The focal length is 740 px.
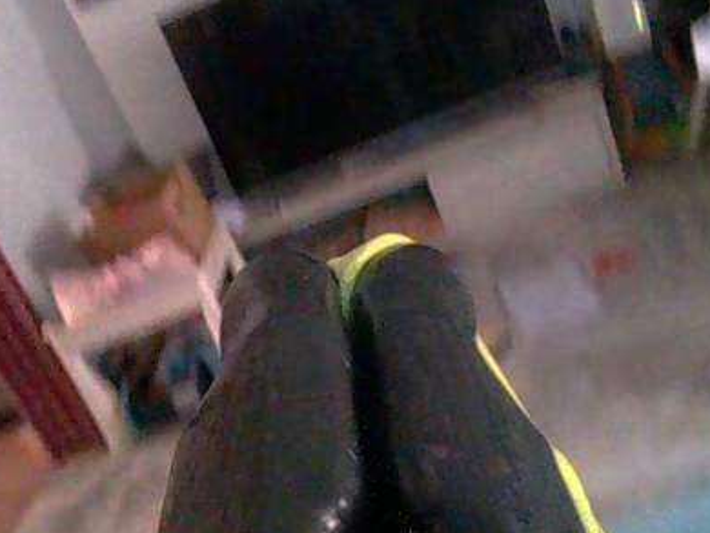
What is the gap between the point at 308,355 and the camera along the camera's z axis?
6.8cm

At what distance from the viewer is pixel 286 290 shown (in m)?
0.079

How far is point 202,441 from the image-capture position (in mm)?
65

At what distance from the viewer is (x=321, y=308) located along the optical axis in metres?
0.076

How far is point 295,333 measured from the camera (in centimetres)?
7.1

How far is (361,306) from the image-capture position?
82 millimetres

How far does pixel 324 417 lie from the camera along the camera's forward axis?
6.2 cm

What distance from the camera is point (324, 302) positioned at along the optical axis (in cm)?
7.8

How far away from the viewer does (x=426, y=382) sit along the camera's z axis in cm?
6.7
